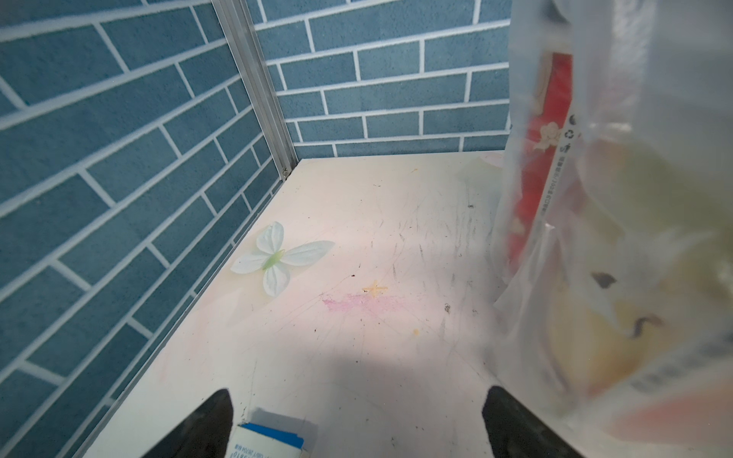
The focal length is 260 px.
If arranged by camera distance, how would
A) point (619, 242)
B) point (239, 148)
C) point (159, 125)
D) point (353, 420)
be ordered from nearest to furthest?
point (619, 242) < point (353, 420) < point (159, 125) < point (239, 148)

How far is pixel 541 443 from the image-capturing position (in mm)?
66

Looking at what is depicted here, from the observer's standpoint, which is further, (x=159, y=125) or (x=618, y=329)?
(x=159, y=125)

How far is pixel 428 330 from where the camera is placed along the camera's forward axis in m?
0.202

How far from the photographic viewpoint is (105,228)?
25.0 cm

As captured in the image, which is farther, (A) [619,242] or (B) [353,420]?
(B) [353,420]

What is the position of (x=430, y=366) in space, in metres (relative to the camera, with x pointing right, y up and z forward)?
(0.052, -0.081, 0.184)

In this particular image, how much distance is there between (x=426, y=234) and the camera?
273 mm

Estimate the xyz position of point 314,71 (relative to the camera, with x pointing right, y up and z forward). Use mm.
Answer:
(-62, 227, 358)

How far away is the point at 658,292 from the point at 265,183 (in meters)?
0.474

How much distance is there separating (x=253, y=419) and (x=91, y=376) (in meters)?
0.193

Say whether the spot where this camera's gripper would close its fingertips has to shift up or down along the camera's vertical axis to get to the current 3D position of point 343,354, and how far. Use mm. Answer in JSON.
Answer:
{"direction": "down", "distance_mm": 29}

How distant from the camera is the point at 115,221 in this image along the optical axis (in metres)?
0.257

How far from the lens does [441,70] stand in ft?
1.058

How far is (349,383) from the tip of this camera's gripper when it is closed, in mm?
99

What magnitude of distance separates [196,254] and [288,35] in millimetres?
299

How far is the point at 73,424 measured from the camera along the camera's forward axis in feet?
0.761

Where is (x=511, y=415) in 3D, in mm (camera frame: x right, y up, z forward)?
(46, -47, 76)

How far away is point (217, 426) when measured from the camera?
81mm

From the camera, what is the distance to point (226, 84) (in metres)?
0.367

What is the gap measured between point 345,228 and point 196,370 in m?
0.189

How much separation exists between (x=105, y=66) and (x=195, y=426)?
328 millimetres

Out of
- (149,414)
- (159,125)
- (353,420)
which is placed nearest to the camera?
(353,420)

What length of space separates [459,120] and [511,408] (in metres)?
0.361

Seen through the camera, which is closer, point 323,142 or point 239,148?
point 239,148

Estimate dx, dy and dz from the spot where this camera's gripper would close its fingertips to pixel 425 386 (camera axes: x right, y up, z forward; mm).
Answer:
(46, -39, 80)

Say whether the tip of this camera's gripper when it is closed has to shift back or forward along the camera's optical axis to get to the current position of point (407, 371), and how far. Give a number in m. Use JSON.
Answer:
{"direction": "forward", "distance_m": 0.089}
